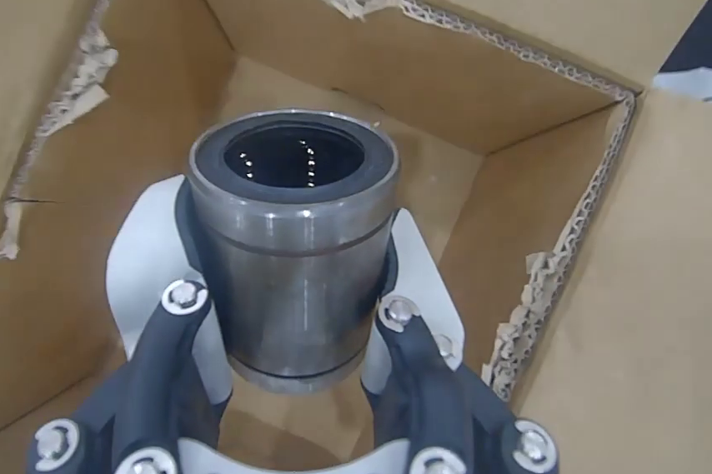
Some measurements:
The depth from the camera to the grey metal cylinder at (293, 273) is 9.1cm.
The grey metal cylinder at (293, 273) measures 5.1cm across.
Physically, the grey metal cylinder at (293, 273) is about 8.1cm in length.
